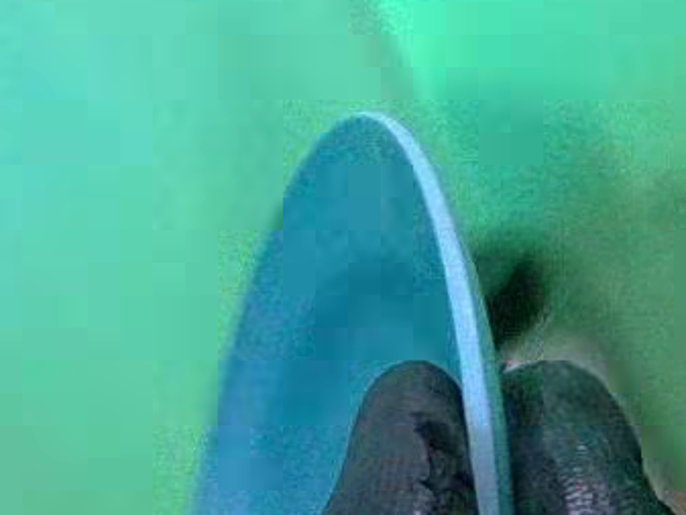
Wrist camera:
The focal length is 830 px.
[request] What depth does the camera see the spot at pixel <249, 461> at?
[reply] approximately 24.1 cm
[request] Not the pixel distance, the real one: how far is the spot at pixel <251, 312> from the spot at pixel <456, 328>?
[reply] approximately 15.1 cm
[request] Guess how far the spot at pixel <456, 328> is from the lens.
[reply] approximately 8.4 cm
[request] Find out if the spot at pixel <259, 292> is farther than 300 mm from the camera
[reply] no
